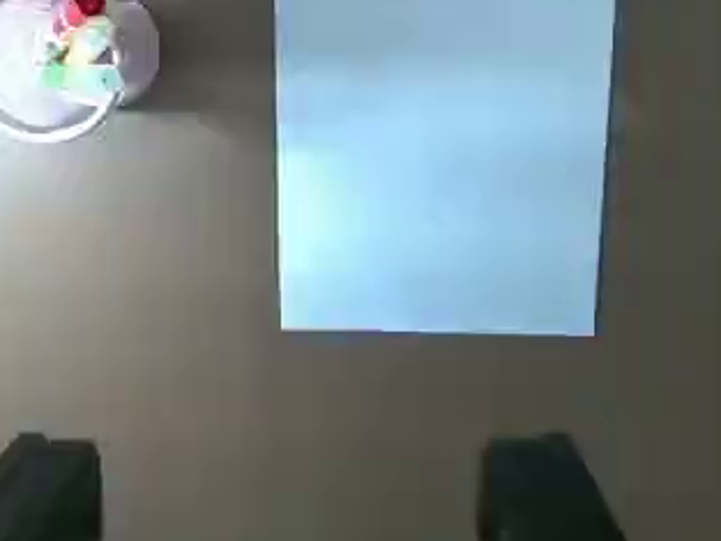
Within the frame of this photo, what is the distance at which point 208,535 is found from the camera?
671mm

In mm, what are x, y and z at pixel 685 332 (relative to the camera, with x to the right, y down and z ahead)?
(218, 41, 607)

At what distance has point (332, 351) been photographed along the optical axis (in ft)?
2.03

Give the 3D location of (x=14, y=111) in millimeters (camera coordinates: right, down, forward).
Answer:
(-196, -90, 497)

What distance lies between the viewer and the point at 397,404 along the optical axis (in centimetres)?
63.1

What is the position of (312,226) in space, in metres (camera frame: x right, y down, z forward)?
(-0.032, -0.030, 0.591)

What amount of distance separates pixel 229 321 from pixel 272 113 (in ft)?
0.48

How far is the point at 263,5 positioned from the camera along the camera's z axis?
546mm

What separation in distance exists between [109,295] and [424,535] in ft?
0.93

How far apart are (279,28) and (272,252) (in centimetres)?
14.8

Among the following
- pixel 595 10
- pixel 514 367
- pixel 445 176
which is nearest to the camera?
pixel 595 10

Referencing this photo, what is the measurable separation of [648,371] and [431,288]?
0.16 metres

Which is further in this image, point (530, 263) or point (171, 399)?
point (171, 399)

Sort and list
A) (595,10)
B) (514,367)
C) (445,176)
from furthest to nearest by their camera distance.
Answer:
(514,367) → (445,176) → (595,10)

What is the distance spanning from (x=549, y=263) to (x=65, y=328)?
0.33 m

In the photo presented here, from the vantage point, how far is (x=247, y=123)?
57.1cm

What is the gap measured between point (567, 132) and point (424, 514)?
0.954 ft

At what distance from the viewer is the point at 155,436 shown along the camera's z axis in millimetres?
646

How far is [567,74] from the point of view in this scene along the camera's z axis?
553 millimetres

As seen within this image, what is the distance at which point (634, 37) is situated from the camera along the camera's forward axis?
54.4 cm

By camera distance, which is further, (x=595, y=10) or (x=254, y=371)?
(x=254, y=371)

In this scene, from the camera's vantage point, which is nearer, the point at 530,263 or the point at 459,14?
the point at 459,14

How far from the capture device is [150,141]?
0.58m
